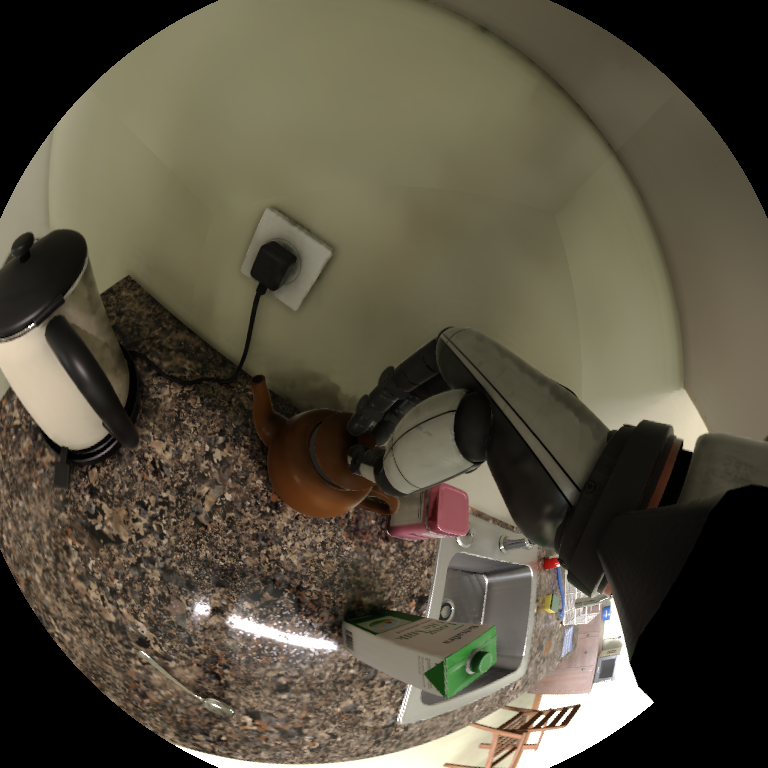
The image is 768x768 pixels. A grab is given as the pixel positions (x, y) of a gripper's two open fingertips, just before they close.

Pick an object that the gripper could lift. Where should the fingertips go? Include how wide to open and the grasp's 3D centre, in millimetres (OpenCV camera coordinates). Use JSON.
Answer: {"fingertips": [[208, 712], [225, 695]], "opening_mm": 48, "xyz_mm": [-205, 392, 61]}

